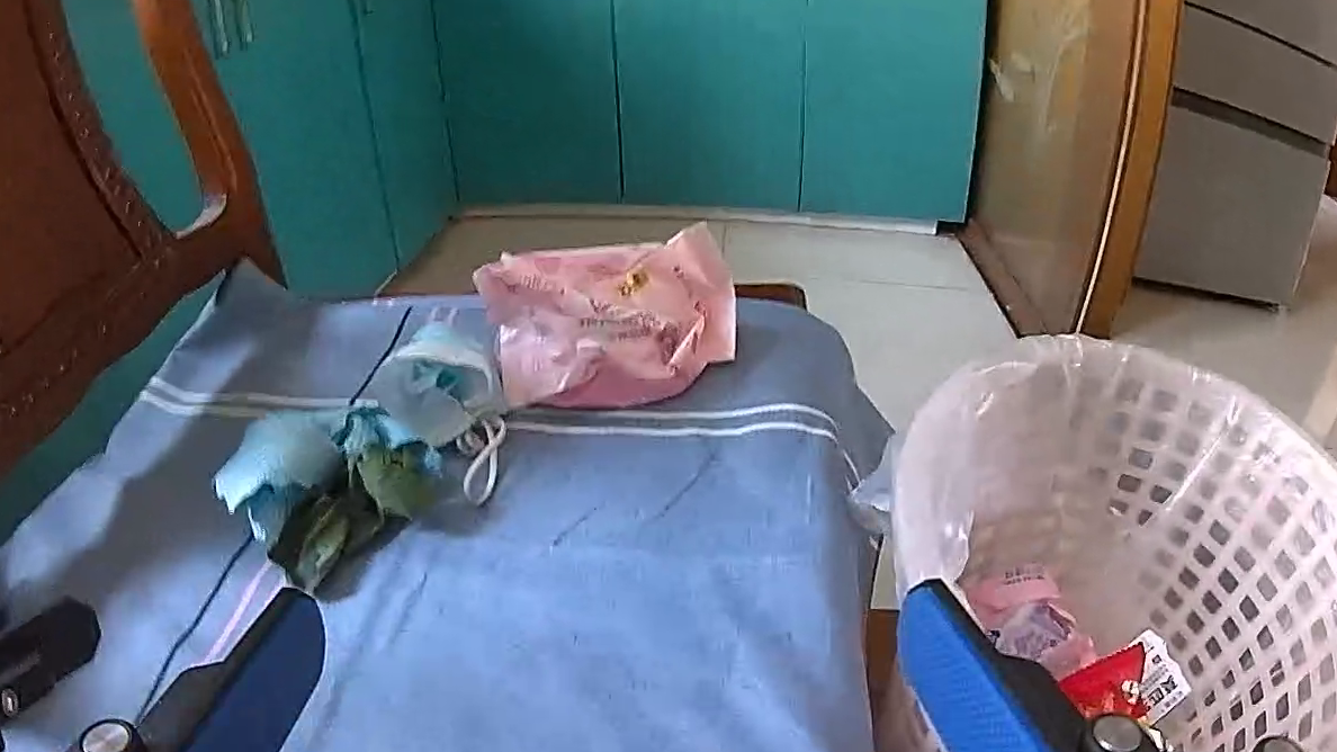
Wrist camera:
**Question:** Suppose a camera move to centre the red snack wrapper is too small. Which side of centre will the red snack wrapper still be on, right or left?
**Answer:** right

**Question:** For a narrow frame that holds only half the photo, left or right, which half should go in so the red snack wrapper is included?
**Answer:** right

